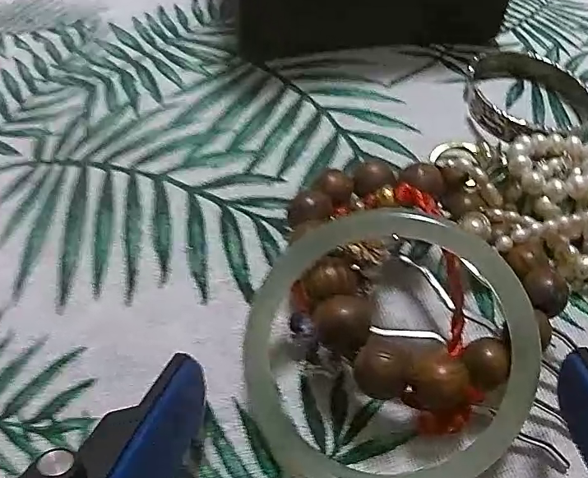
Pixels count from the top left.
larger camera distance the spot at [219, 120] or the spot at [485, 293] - The spot at [219, 120].
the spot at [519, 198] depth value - 149 millimetres.
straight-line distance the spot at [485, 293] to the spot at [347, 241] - 53 millimetres.
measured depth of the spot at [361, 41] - 213 millimetres.
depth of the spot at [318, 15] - 197 millimetres.
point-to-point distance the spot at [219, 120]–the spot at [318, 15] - 61 millimetres.
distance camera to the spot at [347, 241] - 122 millimetres.
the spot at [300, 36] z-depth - 205 millimetres.
